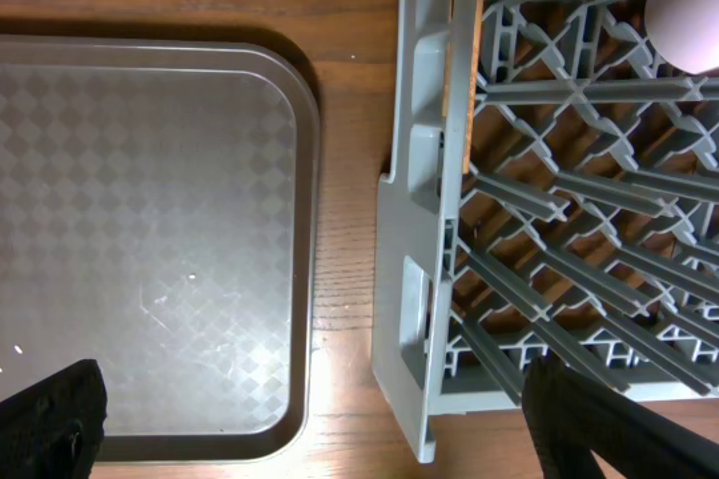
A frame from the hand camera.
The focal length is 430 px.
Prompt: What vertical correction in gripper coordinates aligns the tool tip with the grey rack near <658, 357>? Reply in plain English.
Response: The gripper's vertical error to the grey rack near <658, 357>, expressed in its own frame, is 113 mm down.

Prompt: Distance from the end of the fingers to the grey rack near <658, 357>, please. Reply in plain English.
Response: The fingertips are 294 mm from the grey rack near <658, 357>.

